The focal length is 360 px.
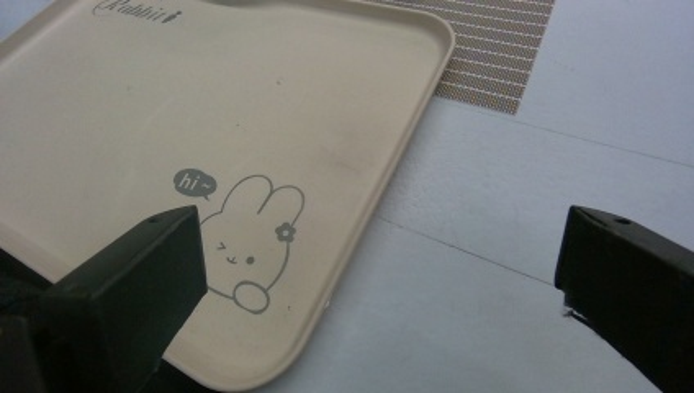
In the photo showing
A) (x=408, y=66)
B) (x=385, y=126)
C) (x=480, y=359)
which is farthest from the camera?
(x=408, y=66)

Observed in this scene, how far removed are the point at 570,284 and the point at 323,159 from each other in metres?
0.15

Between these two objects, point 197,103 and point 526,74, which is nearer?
point 526,74

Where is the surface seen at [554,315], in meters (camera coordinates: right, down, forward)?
(0.094, 0.054, 0.160)

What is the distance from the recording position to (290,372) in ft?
0.53

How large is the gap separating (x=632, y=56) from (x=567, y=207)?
12.7cm

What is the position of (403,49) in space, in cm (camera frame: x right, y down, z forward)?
(4.1, -10.5, 25.5)

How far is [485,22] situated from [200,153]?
22.6cm

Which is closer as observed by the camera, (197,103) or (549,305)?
(549,305)

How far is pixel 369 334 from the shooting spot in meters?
0.17

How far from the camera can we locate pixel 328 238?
0.19m

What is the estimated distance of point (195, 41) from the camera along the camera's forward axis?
0.30 m

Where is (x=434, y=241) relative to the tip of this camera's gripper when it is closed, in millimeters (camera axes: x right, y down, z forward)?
(37, 17, 72)

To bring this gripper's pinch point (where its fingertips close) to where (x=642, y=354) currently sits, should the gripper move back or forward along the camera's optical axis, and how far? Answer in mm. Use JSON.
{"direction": "back", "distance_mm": 42}

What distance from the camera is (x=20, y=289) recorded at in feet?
0.69

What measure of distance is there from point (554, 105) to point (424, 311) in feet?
0.50

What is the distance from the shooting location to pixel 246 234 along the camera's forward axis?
0.20 metres

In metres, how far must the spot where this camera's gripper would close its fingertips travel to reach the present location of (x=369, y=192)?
0.09

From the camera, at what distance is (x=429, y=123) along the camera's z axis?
8.78 inches

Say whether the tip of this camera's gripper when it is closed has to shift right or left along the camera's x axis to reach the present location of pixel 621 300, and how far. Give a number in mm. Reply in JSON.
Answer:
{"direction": "right", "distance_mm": 49}

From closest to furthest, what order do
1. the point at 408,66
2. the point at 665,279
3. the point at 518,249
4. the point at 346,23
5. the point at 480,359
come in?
the point at 665,279 → the point at 480,359 → the point at 518,249 → the point at 408,66 → the point at 346,23

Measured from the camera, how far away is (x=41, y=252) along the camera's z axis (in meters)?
0.21

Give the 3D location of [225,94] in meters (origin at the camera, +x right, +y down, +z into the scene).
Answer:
(-0.088, -0.074, 0.259)

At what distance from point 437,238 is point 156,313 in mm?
144

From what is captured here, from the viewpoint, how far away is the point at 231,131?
24.0 centimetres

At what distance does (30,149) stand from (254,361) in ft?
0.78
